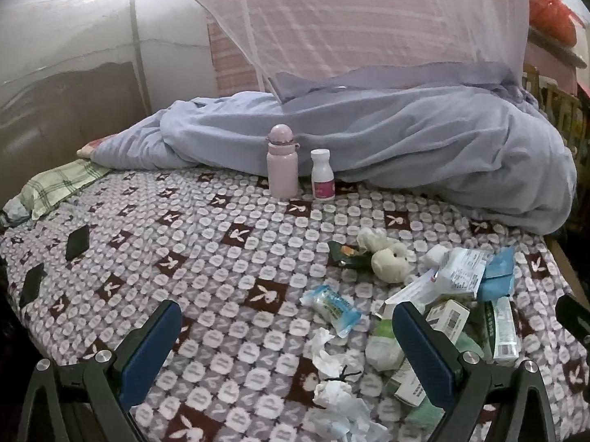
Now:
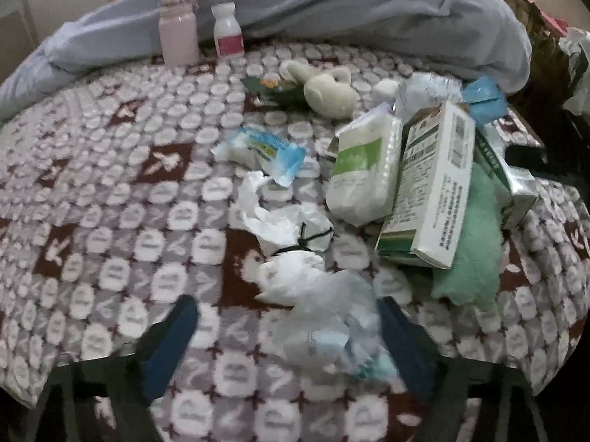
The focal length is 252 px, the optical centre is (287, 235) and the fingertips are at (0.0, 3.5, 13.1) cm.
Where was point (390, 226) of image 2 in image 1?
[394, 376]
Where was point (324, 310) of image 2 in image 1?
[341, 414]
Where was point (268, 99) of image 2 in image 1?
[346, 261]
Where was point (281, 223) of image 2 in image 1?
[333, 363]
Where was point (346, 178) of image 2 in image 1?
[379, 340]
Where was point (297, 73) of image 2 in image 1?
[368, 243]
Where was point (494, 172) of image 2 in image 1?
[489, 338]
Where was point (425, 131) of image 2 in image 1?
[433, 318]
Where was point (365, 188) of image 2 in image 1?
[387, 350]
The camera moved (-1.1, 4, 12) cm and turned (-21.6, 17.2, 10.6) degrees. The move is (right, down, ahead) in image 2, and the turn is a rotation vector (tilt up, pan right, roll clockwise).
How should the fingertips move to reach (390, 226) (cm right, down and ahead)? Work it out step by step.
Same point in image 1: (394, 376)
Lens distortion: too large to triangulate
Depth ≈ 14.5 cm
Right of the camera ≈ 6.3 cm
Down from the camera ≈ -0.5 cm
From the fingertips = (right, down, depth) - fingertips = (6.3, -0.5, 14.5) - (0.0, 3.5, 13.1) = (6.3, -4.0, 1.4) cm
Between the fingers? no
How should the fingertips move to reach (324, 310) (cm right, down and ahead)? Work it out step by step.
Same point in image 1: (341, 414)
Lens distortion: too large to triangulate
Depth ≈ 11.6 cm
Right of the camera ≈ 1.8 cm
Down from the camera ≈ 3.6 cm
From the fingertips = (right, down, depth) - fingertips = (1.8, 3.6, 11.6) - (0.0, 3.5, 13.1) = (1.8, 0.1, -1.5) cm
Between the fingers? yes
